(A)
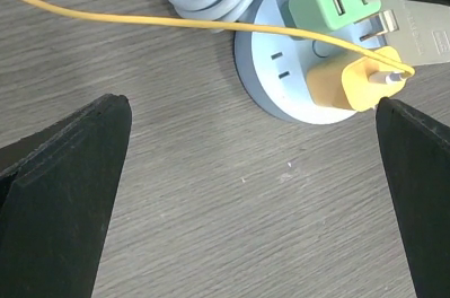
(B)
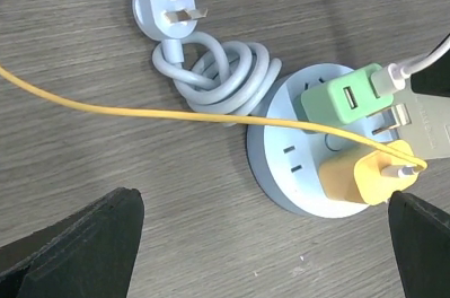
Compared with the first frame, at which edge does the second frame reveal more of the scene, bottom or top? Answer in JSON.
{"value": "top"}
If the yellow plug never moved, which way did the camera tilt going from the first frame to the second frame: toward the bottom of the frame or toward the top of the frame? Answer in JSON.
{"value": "toward the top of the frame"}
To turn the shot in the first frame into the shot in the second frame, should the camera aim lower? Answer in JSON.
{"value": "no"}
